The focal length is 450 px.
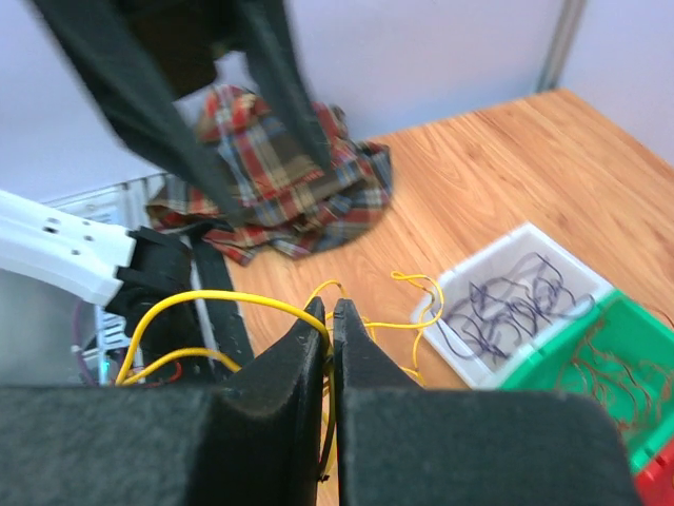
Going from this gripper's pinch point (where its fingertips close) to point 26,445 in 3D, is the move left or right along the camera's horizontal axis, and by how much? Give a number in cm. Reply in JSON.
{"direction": "left", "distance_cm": 2.0}

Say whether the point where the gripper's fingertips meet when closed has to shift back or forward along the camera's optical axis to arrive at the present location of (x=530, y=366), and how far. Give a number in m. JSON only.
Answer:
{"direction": "forward", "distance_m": 0.268}

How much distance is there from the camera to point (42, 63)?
1.847 ft

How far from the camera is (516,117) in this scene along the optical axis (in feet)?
2.63

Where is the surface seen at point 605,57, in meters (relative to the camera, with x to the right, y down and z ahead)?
(0.462, -0.337, 0.757)

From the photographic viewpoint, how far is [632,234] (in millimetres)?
615

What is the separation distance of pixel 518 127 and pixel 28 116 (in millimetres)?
747

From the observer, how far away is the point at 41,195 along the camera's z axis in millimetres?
689

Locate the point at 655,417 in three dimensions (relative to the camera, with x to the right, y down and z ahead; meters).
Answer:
(0.292, 0.151, 0.403)

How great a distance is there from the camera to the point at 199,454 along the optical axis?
3.3 cm

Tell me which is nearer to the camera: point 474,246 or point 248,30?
point 248,30

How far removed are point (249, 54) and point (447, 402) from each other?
20.3 centimetres

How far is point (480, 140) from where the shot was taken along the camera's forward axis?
0.76m

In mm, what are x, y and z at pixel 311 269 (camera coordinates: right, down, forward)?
(-34, 21, 600)

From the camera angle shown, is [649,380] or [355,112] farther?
[355,112]

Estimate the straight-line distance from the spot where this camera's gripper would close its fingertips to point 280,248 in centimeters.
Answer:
46.5

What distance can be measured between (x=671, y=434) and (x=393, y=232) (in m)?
0.38

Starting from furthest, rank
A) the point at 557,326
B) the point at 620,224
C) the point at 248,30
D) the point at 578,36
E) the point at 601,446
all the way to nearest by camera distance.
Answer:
the point at 578,36
the point at 620,224
the point at 557,326
the point at 248,30
the point at 601,446

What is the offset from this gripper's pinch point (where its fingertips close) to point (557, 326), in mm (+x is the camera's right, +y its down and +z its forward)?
(220, 54, 292)

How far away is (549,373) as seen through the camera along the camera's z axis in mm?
473

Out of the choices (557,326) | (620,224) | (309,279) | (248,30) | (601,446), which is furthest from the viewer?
(620,224)

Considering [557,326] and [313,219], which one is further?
[313,219]

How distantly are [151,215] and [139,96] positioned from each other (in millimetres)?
500

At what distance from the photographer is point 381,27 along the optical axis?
68.6 centimetres

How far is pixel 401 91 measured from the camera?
2.559 ft

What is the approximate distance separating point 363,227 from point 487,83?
42.8cm

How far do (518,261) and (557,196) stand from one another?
20.3 cm
